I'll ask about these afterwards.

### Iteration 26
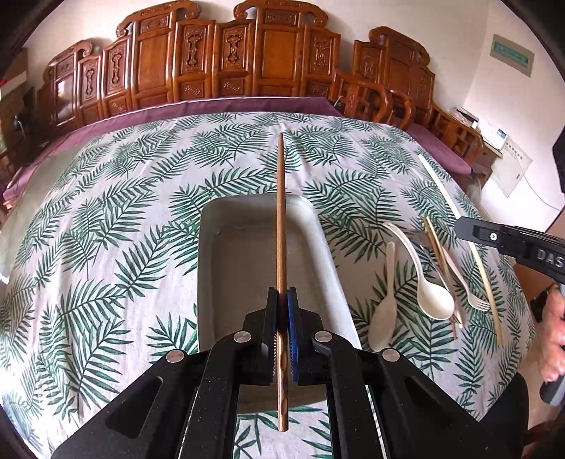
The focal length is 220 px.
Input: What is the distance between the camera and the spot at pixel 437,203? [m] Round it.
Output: 0.39
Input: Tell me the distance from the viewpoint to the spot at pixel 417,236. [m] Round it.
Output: 0.31
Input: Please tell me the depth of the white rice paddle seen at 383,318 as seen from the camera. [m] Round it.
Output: 0.21
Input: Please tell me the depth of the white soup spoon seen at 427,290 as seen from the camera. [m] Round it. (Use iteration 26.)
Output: 0.24
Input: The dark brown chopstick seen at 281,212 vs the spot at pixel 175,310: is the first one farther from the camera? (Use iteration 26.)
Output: no

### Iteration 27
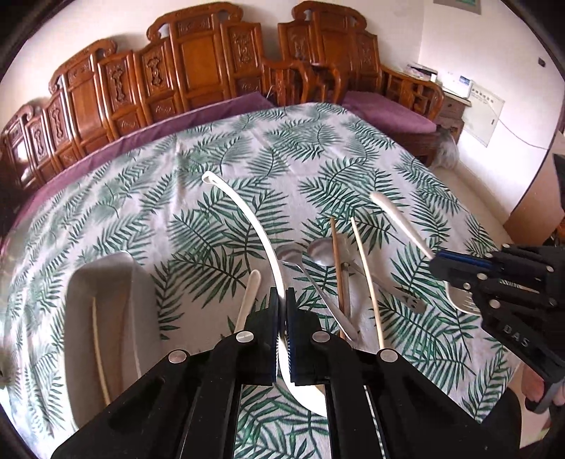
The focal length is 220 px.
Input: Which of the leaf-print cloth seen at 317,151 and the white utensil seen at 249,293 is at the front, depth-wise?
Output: white utensil
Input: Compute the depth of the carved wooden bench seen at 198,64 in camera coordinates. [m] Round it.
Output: 0.80

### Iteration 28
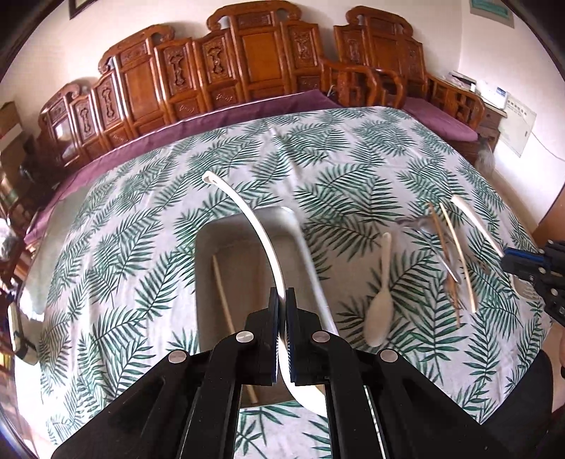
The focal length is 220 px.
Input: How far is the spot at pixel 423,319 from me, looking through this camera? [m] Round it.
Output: 0.21
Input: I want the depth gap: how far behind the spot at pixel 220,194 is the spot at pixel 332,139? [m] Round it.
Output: 0.09
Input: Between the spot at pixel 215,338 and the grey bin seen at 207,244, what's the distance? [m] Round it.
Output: 0.12
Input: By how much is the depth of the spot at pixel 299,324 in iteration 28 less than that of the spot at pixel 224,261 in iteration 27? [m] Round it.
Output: 0.17

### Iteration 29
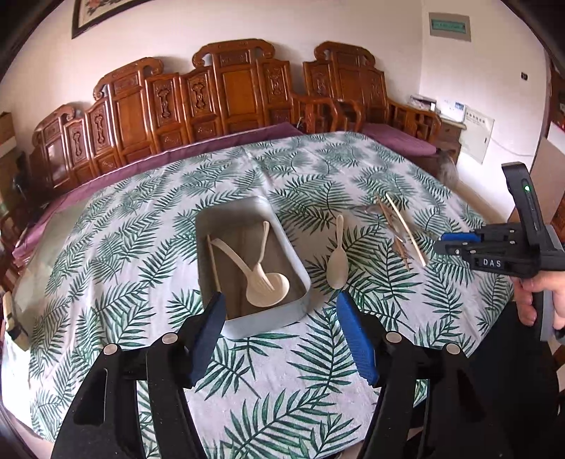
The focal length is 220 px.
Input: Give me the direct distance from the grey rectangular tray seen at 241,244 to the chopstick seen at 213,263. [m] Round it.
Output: 0.06
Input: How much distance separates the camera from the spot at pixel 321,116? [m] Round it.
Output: 0.94
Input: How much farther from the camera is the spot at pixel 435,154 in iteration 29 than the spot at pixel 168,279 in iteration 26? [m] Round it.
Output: 0.83
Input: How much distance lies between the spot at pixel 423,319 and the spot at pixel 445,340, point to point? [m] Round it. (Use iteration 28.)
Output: 0.05
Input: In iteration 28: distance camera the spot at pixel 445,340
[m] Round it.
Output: 0.19
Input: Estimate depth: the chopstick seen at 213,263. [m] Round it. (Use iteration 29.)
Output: 0.32
